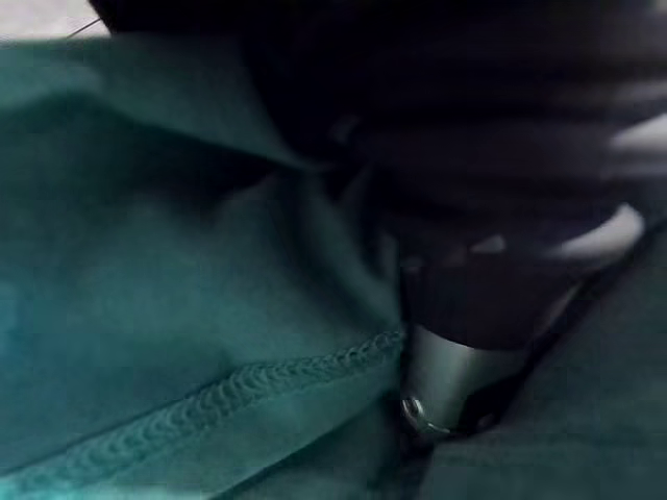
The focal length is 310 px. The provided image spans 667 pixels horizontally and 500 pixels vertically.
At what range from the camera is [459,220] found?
0.223ft

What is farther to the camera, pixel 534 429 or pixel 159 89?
pixel 159 89

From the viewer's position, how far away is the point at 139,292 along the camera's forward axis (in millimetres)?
78

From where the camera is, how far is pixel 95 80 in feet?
0.274

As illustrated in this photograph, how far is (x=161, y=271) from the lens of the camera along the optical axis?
7.9 centimetres

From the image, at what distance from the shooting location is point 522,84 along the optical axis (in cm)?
5.2

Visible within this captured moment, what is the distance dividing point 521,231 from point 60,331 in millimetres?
104

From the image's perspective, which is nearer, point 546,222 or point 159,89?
point 546,222

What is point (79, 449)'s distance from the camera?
6.2cm

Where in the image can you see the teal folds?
(156, 313)

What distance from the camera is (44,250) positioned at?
0.257 feet

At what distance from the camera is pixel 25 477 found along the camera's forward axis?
5.7 centimetres

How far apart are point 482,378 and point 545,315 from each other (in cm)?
2.0

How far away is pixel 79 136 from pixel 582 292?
137mm

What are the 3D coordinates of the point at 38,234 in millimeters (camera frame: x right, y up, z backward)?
(-77, 6, -79)

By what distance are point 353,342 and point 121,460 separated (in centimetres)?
5.4

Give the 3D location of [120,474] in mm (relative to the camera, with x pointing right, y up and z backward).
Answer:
(-45, -44, -63)
